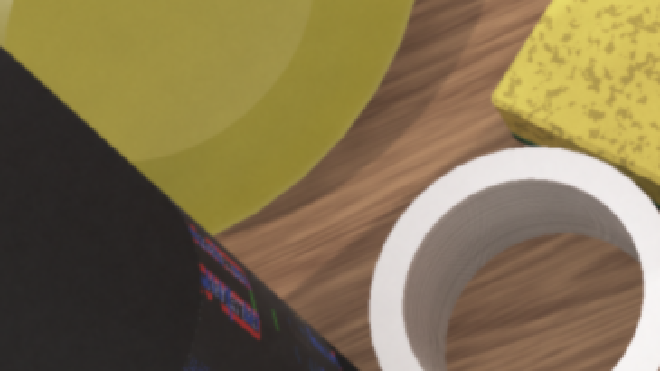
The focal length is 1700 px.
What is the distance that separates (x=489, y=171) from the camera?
0.539 meters

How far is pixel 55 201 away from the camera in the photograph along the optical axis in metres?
0.364

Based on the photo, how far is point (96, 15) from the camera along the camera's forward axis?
26.50 inches

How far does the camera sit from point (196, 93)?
64.2 centimetres

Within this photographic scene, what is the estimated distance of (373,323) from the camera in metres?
0.532

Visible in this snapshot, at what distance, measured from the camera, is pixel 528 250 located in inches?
22.68

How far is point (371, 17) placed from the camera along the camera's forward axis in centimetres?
61.4
